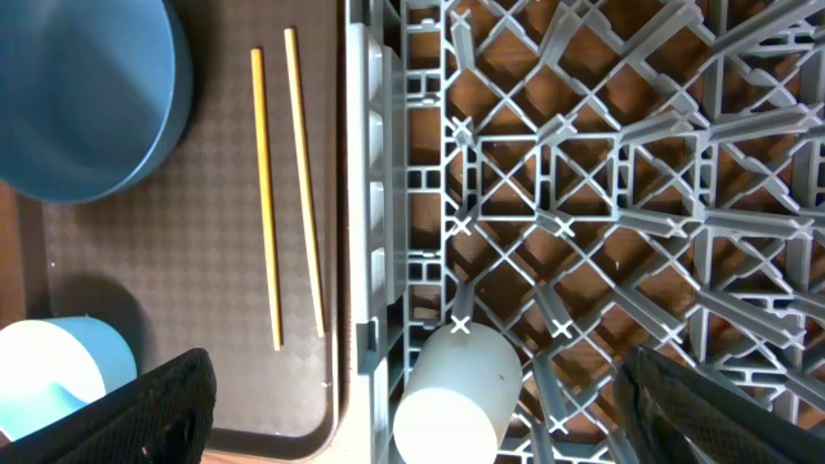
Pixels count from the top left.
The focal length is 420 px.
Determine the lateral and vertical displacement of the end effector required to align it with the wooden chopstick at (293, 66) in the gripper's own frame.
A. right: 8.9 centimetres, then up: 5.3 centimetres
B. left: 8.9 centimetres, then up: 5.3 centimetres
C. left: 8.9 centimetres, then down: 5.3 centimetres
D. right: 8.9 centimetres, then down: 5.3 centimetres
B
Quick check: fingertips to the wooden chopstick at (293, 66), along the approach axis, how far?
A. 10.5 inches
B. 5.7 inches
A
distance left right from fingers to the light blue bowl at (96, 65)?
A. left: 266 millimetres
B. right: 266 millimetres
A
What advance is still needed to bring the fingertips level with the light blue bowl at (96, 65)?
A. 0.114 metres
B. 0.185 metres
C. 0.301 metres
C
